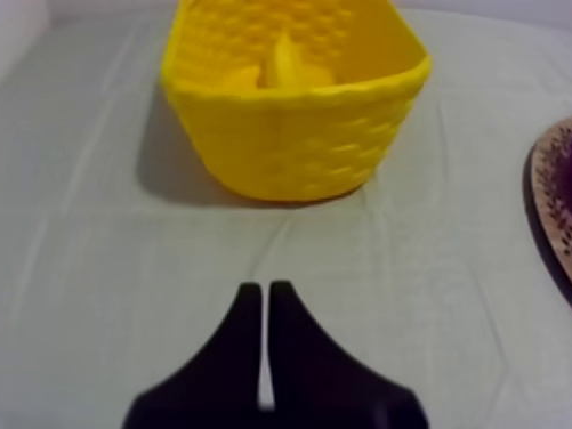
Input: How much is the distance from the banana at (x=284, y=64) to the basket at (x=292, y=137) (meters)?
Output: 0.208 meters.
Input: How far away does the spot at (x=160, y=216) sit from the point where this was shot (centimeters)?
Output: 35.4 centimeters.
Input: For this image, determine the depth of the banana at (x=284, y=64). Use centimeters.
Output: 46.5 centimeters.
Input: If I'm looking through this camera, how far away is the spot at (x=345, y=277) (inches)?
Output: 12.3 inches.
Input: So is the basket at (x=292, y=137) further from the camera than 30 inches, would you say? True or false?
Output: False.
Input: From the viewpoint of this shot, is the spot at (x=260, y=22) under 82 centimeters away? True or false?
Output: True.
